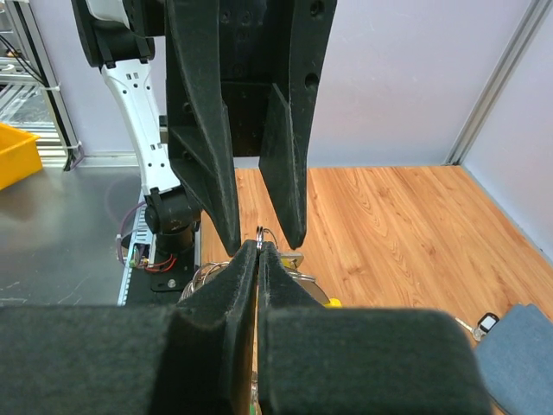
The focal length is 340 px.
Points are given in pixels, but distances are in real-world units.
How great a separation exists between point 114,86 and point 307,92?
407mm

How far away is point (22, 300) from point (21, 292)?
0.02 metres

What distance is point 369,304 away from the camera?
0.58 meters

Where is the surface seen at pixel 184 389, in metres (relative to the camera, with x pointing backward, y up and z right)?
(-0.039, -0.021, -0.010)

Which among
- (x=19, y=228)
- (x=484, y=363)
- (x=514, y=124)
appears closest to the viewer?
(x=484, y=363)

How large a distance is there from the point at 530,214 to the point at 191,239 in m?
0.75

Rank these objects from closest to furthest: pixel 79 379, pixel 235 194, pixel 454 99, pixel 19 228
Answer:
1. pixel 79 379
2. pixel 235 194
3. pixel 19 228
4. pixel 454 99

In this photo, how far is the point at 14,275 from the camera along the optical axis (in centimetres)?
55.3

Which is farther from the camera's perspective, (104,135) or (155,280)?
(104,135)

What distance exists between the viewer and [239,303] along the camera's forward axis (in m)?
0.08

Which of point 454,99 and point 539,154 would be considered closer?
point 539,154

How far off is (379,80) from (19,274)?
32.59 inches

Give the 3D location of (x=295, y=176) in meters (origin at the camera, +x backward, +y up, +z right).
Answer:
(-0.163, 0.014, 0.010)

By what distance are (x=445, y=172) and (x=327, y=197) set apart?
0.37 m

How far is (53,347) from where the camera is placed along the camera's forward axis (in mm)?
31

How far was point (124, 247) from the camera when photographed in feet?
2.03

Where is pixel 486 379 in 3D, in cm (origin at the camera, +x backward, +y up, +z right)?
(-48.3, -25.4, 30.8)

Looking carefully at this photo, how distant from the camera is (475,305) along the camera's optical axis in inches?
23.61

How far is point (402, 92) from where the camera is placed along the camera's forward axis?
826 millimetres

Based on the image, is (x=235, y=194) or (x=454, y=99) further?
(x=454, y=99)

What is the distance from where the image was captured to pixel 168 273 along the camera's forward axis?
1.905 ft

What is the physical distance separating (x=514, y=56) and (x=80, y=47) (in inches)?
37.34

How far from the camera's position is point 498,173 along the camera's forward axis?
845 millimetres
